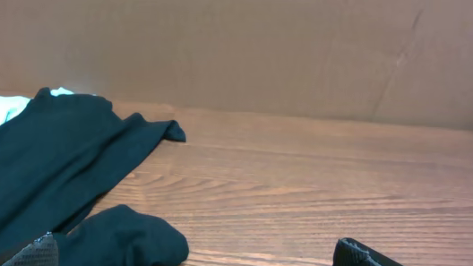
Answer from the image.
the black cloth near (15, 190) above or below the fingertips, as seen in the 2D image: above
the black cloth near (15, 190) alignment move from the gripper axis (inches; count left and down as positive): (7.7, 4.2)
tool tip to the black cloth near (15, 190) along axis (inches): 7.3
